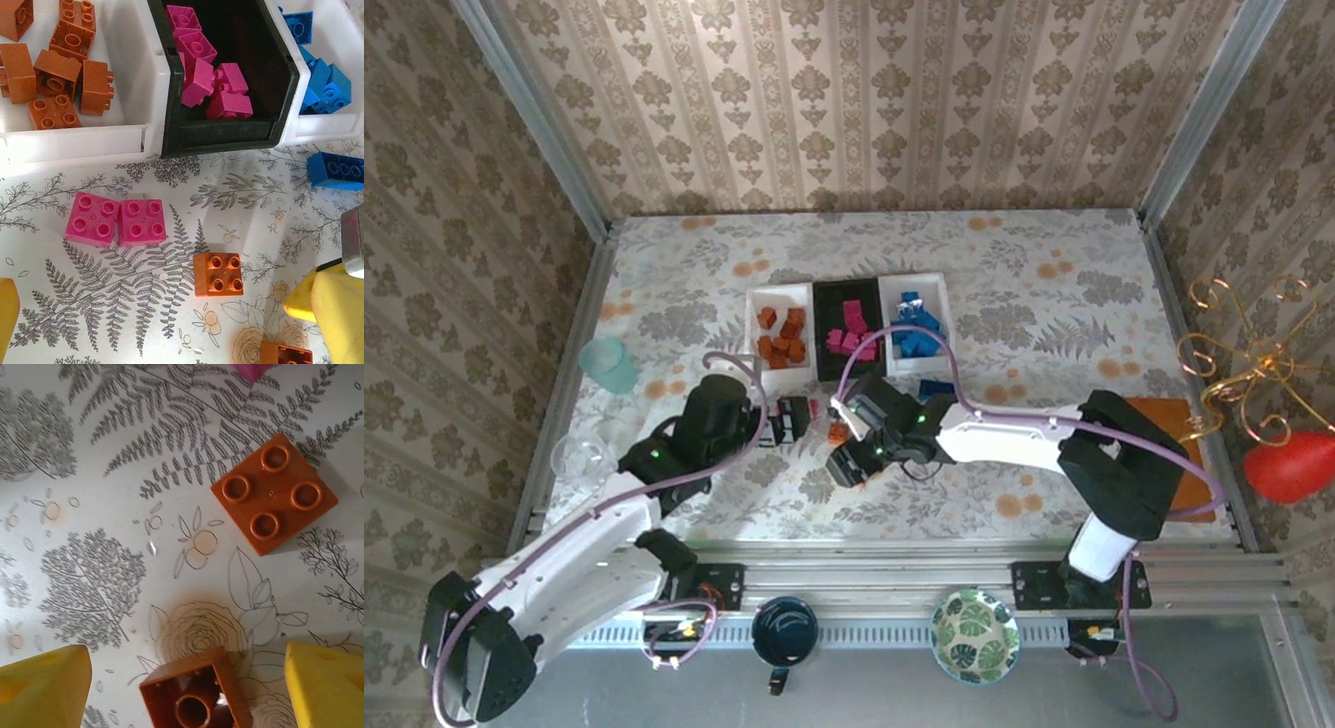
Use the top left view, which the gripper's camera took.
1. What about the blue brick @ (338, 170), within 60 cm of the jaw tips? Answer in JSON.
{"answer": true}
